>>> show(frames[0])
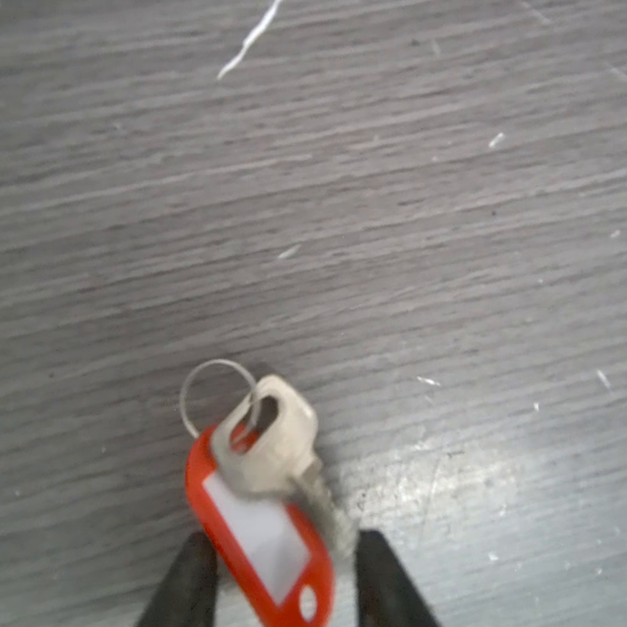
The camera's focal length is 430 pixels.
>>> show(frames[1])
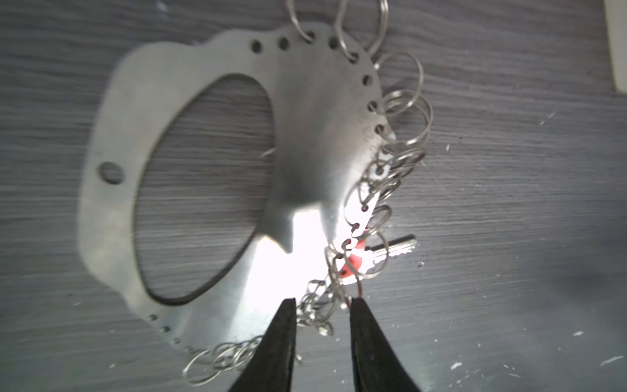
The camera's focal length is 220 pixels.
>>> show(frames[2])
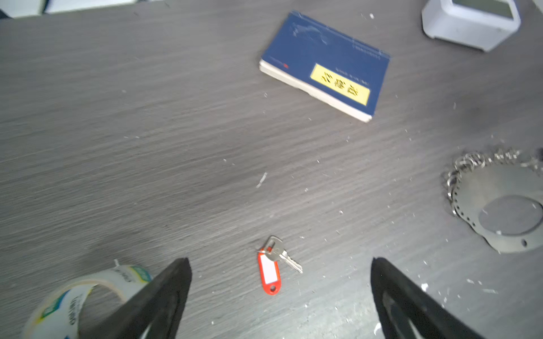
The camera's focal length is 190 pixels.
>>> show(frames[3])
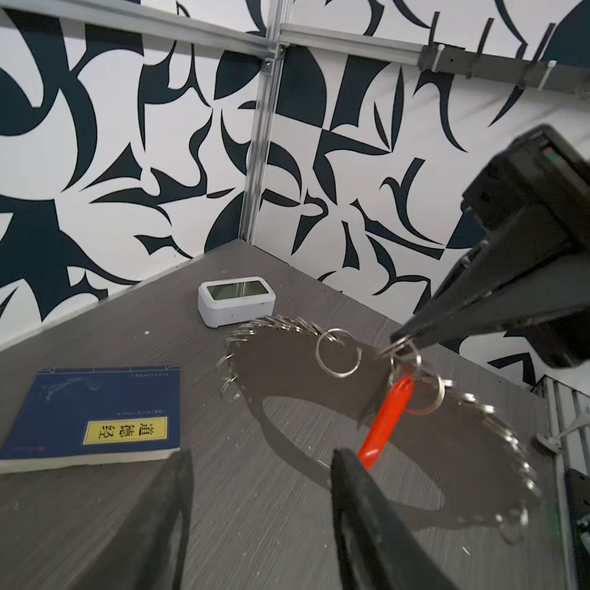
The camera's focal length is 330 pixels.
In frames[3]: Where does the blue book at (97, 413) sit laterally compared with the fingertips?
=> 195 mm left
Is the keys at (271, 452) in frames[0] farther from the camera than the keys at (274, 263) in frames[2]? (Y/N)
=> N
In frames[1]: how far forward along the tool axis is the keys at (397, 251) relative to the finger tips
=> 41 mm
